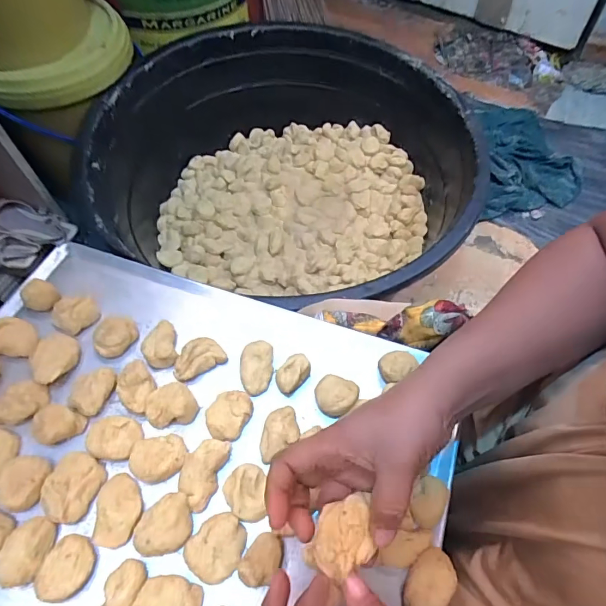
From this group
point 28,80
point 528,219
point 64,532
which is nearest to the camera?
point 64,532

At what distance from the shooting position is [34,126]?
0.84 m

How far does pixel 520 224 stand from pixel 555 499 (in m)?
0.85

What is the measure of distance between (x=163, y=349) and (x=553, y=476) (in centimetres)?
34.6

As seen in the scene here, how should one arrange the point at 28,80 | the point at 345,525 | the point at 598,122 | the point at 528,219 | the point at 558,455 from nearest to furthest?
the point at 345,525 < the point at 558,455 < the point at 28,80 < the point at 528,219 < the point at 598,122

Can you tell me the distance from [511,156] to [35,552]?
3.813ft

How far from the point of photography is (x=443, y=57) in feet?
4.45

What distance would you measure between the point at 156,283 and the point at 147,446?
178mm

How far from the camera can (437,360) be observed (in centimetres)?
29.7

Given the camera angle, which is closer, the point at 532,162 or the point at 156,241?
the point at 156,241

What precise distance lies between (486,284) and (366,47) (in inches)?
22.19

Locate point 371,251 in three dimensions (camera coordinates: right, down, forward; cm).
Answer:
(14.9, -10.4, 88.5)

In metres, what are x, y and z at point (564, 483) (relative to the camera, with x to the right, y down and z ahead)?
(0.186, 0.127, 0.272)

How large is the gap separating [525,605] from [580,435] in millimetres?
146

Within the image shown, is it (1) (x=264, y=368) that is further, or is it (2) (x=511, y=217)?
(2) (x=511, y=217)

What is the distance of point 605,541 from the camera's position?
0.23m

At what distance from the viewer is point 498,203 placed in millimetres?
987

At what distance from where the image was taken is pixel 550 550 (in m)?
0.27

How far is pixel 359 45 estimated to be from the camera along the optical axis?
940 mm

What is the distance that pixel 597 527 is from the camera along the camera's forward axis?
242 mm

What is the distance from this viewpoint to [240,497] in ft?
1.10

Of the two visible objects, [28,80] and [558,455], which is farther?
[28,80]

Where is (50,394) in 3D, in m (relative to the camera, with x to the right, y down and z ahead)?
(-0.222, 0.084, 0.399)
